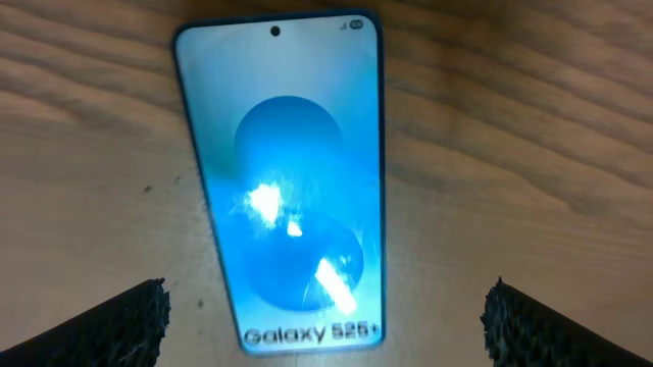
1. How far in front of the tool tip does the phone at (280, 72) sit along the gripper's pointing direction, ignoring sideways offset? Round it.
about 0.06 meters
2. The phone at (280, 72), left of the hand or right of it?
left
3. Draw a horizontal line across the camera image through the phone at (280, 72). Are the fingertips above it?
no
